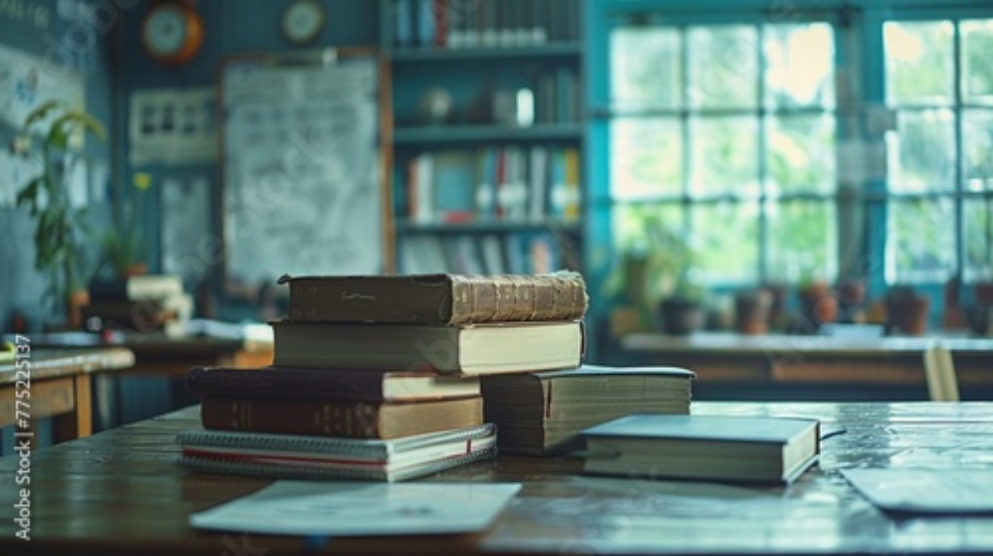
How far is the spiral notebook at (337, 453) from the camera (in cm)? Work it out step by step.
Edge pixels: (178, 459), (496, 451)
Actual size ~ 30.3 cm
Size in pixels = sqrt((496 - 178)**2 + (459 - 451)**2) = 318 px
Focal length ~ 1300 px
Distance = focal length * actual size / size in pixels = 1300 * 30.3 / 318 = 123.9 cm
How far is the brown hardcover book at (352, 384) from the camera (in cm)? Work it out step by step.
Edge pixels: (188, 380), (480, 389)
Actual size ~ 27.9 cm
Size in pixels = sqrt((480 - 188)**2 + (389 - 380)**2) = 292 px
Distance = focal length * actual size / size in pixels = 1300 * 27.9 / 292 = 124.2 cm
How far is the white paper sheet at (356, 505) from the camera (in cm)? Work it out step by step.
Edge pixels: (194, 514), (497, 516)
Actual size ~ 24.2 cm
Size in pixels = sqrt((497 - 194)**2 + (516 - 514)**2) = 303 px
Distance = focal length * actual size / size in pixels = 1300 * 24.2 / 303 = 103.8 cm
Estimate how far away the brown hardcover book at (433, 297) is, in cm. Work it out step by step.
Edge pixels: (289, 301), (587, 295)
Actual size ~ 29.7 cm
Size in pixels = sqrt((587 - 289)**2 + (301 - 295)**2) = 298 px
Distance = focal length * actual size / size in pixels = 1300 * 29.7 / 298 = 129.6 cm
